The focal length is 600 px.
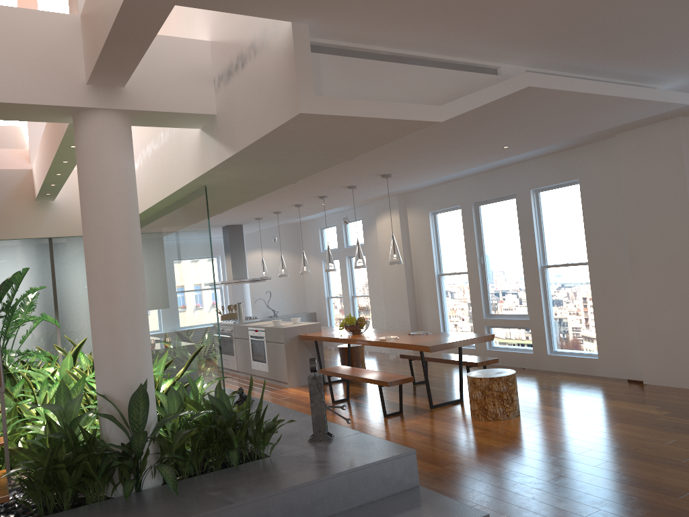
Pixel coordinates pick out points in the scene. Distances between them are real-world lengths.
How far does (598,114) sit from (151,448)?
13.1ft

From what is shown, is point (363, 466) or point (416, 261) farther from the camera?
point (416, 261)

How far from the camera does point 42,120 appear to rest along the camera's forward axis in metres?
3.56

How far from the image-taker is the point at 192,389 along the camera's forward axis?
4213mm

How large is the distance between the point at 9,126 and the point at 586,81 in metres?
6.50

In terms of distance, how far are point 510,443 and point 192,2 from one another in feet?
13.0

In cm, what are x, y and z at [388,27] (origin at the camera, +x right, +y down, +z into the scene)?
(22, -117, 303)

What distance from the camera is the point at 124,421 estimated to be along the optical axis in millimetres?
3392

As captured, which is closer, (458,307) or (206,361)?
(206,361)

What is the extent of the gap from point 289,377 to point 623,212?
4.69 metres

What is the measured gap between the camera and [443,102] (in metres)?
3.49

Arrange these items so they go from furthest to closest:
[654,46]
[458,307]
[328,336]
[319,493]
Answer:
[458,307] → [328,336] → [654,46] → [319,493]

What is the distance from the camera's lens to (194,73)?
3.75m

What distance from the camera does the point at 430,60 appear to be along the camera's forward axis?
3512 mm

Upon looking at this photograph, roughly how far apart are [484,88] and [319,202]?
4.94 metres

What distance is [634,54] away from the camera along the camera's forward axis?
3832 mm

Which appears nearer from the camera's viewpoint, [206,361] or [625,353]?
[206,361]

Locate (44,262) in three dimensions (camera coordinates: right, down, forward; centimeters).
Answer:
(-360, 4, 717)

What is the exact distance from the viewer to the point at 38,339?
7072 millimetres

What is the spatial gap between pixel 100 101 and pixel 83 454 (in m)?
2.00

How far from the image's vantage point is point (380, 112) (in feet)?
10.1

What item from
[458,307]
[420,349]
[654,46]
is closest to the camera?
[654,46]

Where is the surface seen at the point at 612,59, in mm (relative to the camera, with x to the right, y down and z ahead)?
(1751, -1298, 3897)
